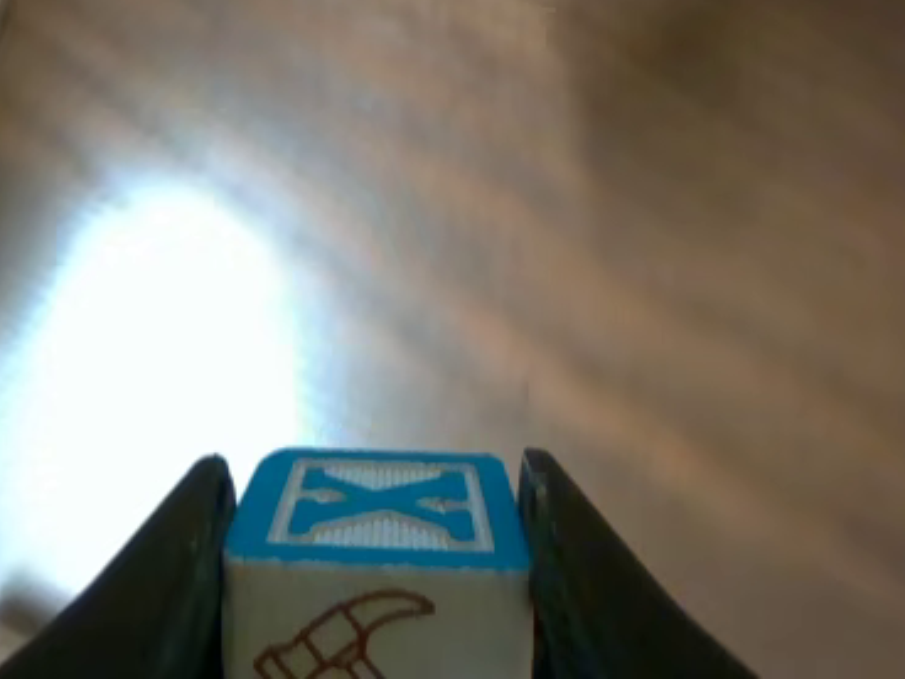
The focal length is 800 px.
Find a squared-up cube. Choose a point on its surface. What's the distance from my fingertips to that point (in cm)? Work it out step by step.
Where the fingertips would meet: pixel (362, 525), depth ~ 9.5 cm
Squared-up cube: pixel (375, 547), depth ~ 7.8 cm
Forward = object depth - fingertip depth = 7.8 - 9.5 = -1.7 cm
Right of the fingertips ~ 0.1 cm
Down from the fingertips ~ -0.4 cm
Total distance = sqrt(forward**2 + right**2 + down**2) = sqrt((-1.7)**2 + 0.1**2 + (-0.4)**2) = 1.7 cm
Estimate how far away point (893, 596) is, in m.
0.191
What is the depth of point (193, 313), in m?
0.198
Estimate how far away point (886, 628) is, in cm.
19.4
